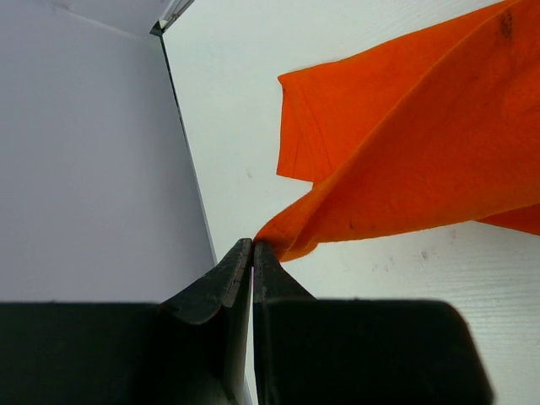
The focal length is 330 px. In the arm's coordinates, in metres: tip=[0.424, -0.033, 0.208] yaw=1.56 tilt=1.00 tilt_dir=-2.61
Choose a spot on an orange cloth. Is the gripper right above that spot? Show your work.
Orange cloth: pixel (413, 132)
Spot straight below the gripper: (285, 238)
Offset right in the image ≈ 0.030 m
Offset up in the image ≈ 0.063 m
Image right, in the arm's axes = (cos(yaw), sin(yaw)) = (cos(1.56), sin(1.56)) = (0.011, 1.000)
Image up, in the arm's axes = (-sin(yaw), cos(yaw)) = (-1.000, 0.011)
Move = offset right × image right + offset up × image up = 0.030 × (0.011, 1.000) + 0.063 × (-1.000, 0.011) = (-0.063, 0.031) m
New position = tip + move = (0.424, -0.033) + (-0.063, 0.031) = (0.361, -0.002) m
Distance to move = √((-0.063)² + 0.031²) = 0.070 m
Lined up (within 0.02 m)? 0.070 ≥ 0.02, so no
